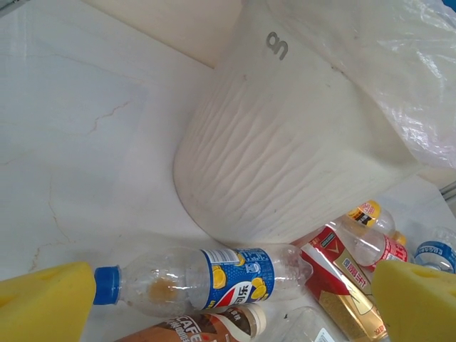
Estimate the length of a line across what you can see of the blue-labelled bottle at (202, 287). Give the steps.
True size ≈ 5.5 cm
Opposite edges: (197, 249), (206, 309)
Size in pixels = √((206 − 197)² + (309 − 249)²) = 61 px
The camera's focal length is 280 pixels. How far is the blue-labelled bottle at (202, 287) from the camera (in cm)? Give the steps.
Distance = focal length × true size ÷ size in pixels = 280 × 5.5 ÷ 61 = 25.2 cm
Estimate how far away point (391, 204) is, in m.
0.636
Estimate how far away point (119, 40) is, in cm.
50.8
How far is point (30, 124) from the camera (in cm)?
32.5
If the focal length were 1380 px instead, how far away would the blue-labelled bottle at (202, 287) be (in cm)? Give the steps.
Distance = focal length × true size ÷ size in pixels = 1380 × 5.5 ÷ 61 = 124.4 cm
